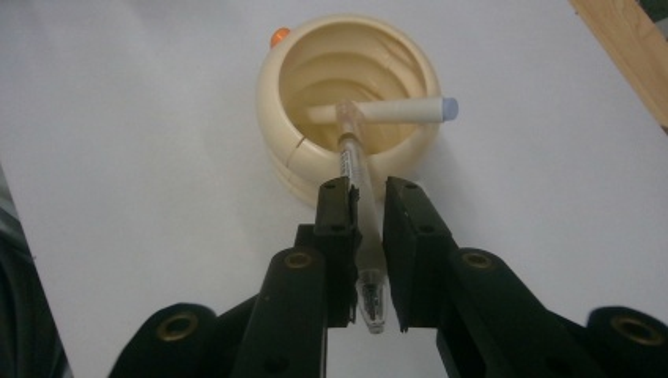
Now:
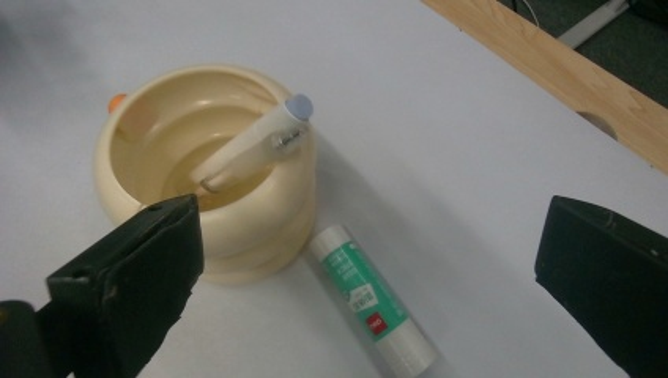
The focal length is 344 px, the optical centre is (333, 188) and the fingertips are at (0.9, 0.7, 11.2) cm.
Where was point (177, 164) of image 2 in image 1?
[304, 88]
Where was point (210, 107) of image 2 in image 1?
[348, 52]
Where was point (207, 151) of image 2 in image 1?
[338, 88]
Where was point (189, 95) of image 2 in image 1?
[337, 39]
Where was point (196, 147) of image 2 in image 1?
[323, 79]
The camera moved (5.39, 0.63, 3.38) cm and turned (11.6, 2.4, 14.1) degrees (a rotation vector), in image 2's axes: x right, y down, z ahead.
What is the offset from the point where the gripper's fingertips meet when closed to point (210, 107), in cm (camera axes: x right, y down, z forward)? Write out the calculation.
Match in image 1: (348, 52)
Lens distortion: small
Corrected for the turn = (348, 52) rotated by (-11.6, -2.4, -14.1) degrees = (310, 129)
Shift in x = 310 − 210 = 100 px
Pixels from centre = 310 − 333 = -23 px
Depth = (focal length × move right − pixels from centre × move ahead) ÷ shift = (344 × 5.39 − (-23) × 3.38) ÷ 100 = (1854.16 − (-77.74)) ÷ 100 = 1931.9 ÷ 100 = 19.3 cm
Right of the camera = (x − centre x) × depth ÷ focal length = (210 − 333) × 19.3 ÷ 344 = -6.9 cm
Down from the camera = (y − centre y) × depth ÷ focal length = (107 − 188) × 19.3 ÷ 344 = -4.5 cm
Offset = (right, down, depth) − fingertips = (-6.9, -4.5, 19.3) − (0.9, 0.7, 11.2) = (-7.8, -5.2, 8.1) cm
Between the fingers? no
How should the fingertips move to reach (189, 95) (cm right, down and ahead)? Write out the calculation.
Match in image 1: (337, 39)
Lens distortion: small
Corrected for the turn = (337, 39) rotated by (-11.6, -2.4, -14.1) degrees = (297, 120)
Shift in x = 297 − 189 = 108 px
Pixels from centre = 297 − 333 = -36 px
Depth = (focal length × move right − pixels from centre × move ahead) ÷ shift = (344 × 5.39 − (-36) × 3.38) ÷ 108 = (1854.16 − (-121.68)) ÷ 108 = 1975.84 ÷ 108 = 18.3 cm
Right of the camera = (x − centre x) × depth ÷ focal length = (189 − 333) × 18.3 ÷ 344 = -7.7 cm
Down from the camera = (y − centre y) × depth ÷ focal length = (95 − 188) × 18.3 ÷ 344 = -4.9 cm
Offset = (right, down, depth) − fingertips = (-7.7, -4.9, 18.3) − (0.9, 0.7, 11.2) = (-8.6, -5.6, 7.1) cm
Between the fingers? no
